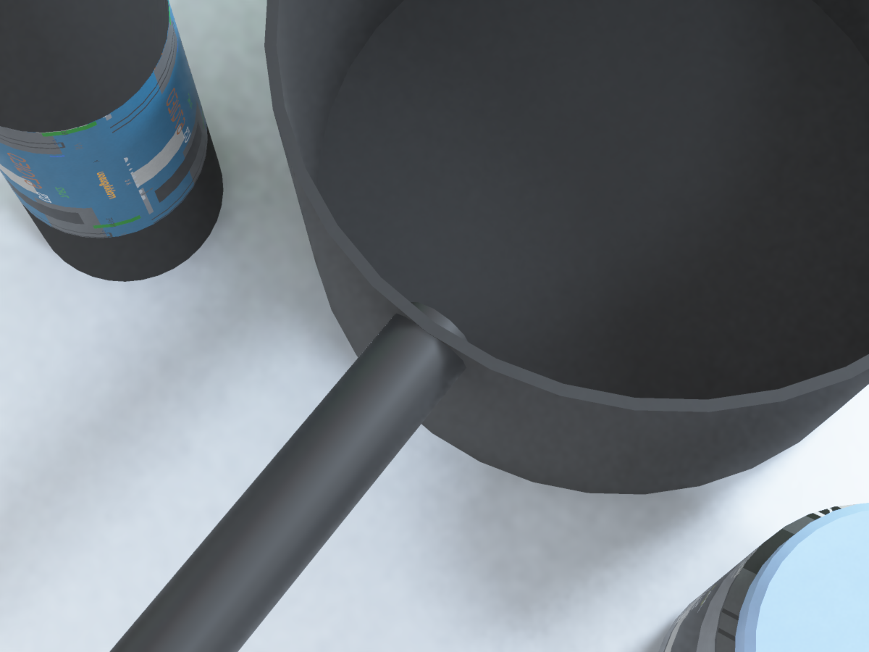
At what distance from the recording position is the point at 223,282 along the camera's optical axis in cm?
51.0

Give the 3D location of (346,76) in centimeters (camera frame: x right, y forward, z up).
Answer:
(-2.8, 52.6, 8.0)

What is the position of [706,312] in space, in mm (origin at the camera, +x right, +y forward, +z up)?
(84, 504, 4)

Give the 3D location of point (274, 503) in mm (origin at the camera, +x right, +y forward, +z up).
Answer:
(-36, 363, -39)

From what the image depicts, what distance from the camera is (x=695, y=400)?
0.381m

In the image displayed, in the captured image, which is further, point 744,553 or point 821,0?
point 821,0

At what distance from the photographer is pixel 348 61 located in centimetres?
52.3

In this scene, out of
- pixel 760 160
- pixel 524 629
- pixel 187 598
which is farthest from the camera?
pixel 760 160

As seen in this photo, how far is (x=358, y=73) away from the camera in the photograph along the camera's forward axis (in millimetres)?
527

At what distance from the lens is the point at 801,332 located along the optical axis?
1.647 ft

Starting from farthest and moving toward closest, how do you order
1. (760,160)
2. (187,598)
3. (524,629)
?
(760,160) > (524,629) > (187,598)

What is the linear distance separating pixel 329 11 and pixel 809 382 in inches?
7.30

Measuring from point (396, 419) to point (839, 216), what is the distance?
20.0cm

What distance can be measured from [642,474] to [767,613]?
116 mm

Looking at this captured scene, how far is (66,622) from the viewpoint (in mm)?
479

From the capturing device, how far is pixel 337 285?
1.449ft

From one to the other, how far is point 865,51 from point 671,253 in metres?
0.094

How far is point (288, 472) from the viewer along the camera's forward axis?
36.8 centimetres

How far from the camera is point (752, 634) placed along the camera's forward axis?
34.6 centimetres

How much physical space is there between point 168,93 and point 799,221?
0.676ft

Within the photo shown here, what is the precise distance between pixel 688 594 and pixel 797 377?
0.074m

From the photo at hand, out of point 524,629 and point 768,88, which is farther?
point 768,88

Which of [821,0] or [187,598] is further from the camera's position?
[821,0]
